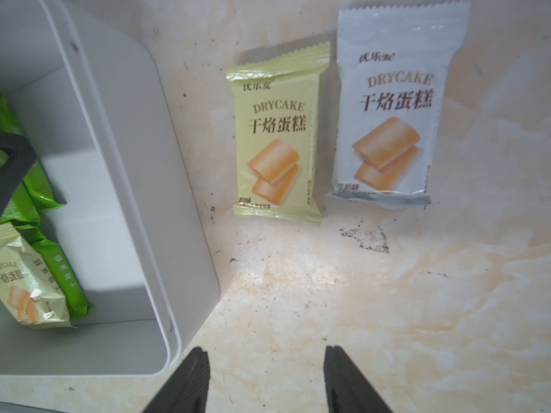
Prompt: Which way should the end effector shift to line up with the white storage box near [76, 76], left or right? Reply in plain English.
Response: Relative to the gripper, the white storage box is on the left.

Prompt: Before grasping, in my camera's picture, do I need to go up or down to point straight at the white packet near [397, 45]? Reply in plain English.
Response: Judging by the wrist camera, the tool tip reaches alignment with the white packet near [397, 45] by moving up.

Prompt: What side-to-side motion aligns the claw with the white packet near [397, 45]? Round it. Reply in plain English.
Response: The left/right gap between the gripper fingers and the white packet near [397, 45] measures 2 in to the right.

Prompt: Looking at the image, how far left or right of the fingertips is the pale yellow packet near [21, 278]? Round it. Reply in plain English.
Response: The left/right gap between the gripper fingers and the pale yellow packet near [21, 278] measures 7 in to the left.

Prompt: how far do I still have to push forward to be even with the pale yellow packet near [21, 278]
Round it. Reply in plain English.
Response: Ignoring sideways offset, the pale yellow packet near [21, 278] is ahead of the fingertips along the gripper's pointing direction by 3 in.

Prompt: Tell me whether the hand should shift up or down, as the wrist camera sees it, to point at the white storage box. Reply in plain English.
Response: Aiming the end effector at the white storage box requires, in the camera image, a move up.

